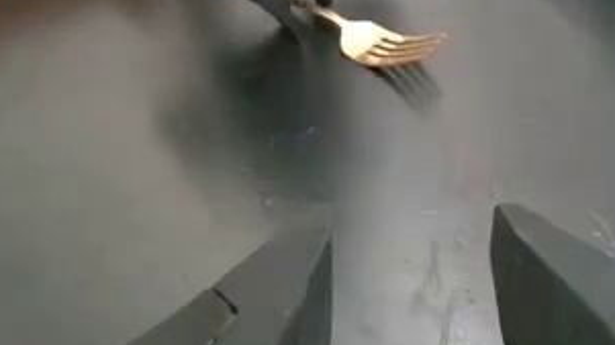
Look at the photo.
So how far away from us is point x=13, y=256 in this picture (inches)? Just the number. 11.7
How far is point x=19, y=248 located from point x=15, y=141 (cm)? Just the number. 6.7
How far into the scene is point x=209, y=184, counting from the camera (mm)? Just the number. 308
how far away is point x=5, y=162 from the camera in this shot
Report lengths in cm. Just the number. 33.2
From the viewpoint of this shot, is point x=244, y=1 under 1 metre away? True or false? True.
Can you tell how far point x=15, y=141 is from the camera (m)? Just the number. 0.340
